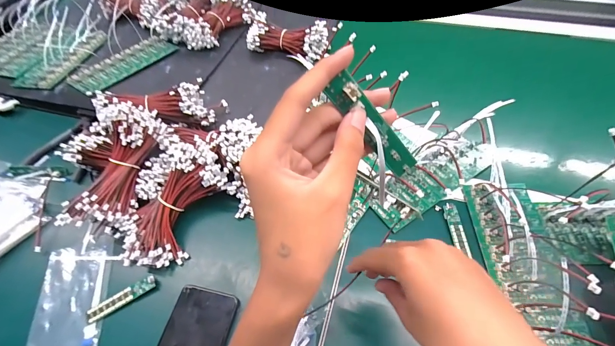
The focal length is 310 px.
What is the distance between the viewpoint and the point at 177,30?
61.1 cm

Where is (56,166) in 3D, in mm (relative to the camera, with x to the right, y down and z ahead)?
(-392, -10, 479)

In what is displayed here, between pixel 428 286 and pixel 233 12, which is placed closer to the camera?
pixel 428 286

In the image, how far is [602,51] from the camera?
57.3 centimetres

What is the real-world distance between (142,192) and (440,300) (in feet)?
1.266

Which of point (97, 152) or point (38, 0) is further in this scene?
point (38, 0)

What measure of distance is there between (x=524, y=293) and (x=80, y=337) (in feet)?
1.662

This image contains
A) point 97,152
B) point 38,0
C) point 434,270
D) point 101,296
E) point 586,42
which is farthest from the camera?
point 38,0

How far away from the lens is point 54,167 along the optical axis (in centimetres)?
47.3

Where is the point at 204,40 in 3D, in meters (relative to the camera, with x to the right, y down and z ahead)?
(-0.205, -0.262, 0.608)

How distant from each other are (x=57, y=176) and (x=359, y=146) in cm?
51.1

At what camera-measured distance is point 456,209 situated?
0.405 m

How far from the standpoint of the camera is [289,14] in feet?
2.332

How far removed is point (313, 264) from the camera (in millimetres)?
159

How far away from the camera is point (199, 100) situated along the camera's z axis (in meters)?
0.491

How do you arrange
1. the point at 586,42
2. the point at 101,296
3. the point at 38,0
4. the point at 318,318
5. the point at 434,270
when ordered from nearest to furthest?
the point at 434,270
the point at 318,318
the point at 101,296
the point at 586,42
the point at 38,0

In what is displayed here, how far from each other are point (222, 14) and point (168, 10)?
4.69 inches

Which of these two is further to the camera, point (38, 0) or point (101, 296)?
point (38, 0)

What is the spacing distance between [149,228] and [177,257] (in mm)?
51

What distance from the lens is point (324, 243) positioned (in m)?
0.160

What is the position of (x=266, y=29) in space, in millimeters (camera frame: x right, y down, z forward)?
(-81, -282, 599)

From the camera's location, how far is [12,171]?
469 mm

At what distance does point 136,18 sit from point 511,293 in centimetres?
83.7
